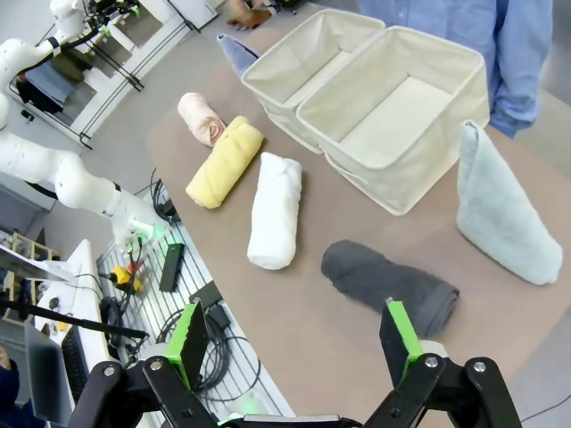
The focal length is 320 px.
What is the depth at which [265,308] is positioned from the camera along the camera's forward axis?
57.5 centimetres

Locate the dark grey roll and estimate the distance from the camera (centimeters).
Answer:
(389, 285), 41.4 centimeters

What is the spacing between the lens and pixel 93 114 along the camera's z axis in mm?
3723

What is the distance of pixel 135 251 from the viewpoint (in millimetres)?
992

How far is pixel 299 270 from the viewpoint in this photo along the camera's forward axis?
0.575m

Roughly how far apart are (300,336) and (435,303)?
241 millimetres

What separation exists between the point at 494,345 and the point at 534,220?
0.606ft

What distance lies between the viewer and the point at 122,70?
11.777 ft

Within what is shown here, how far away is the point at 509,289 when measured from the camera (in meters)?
0.392

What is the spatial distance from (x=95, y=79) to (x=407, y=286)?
14.779ft

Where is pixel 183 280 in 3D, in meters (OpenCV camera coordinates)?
(-0.302, 0.172, 0.904)

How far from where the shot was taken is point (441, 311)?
37.0 cm

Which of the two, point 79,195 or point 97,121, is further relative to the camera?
point 97,121

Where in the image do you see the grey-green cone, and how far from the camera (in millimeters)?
(500,209), 338 millimeters

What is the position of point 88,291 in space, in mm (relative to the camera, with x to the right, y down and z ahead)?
(-702, 246, 981)

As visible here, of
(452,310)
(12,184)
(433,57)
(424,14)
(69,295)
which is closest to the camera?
(452,310)

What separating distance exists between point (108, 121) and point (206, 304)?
4.002 metres

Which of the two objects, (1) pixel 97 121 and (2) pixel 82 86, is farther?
(1) pixel 97 121

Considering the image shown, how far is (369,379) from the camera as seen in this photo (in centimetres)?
44.1
